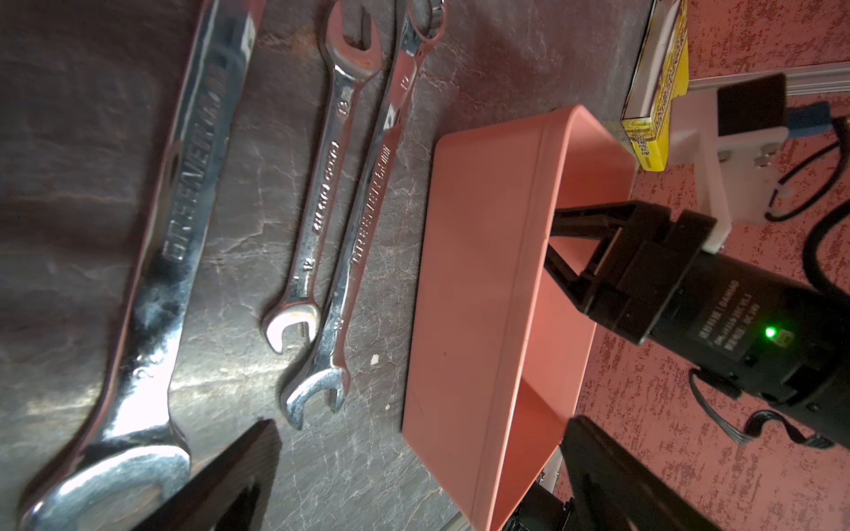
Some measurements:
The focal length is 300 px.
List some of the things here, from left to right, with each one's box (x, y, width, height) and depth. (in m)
- silver metal wrench: [19, 0, 246, 531], 0.111 m
- silver metal wrench: [263, 1, 119, 352], 0.135 m
- silver metal wrench: [281, 0, 164, 430], 0.161 m
- pink plastic bin: [403, 106, 233, 425], 0.156 m
- yellow cardboard box: [622, 0, 67, 171], 0.498 m

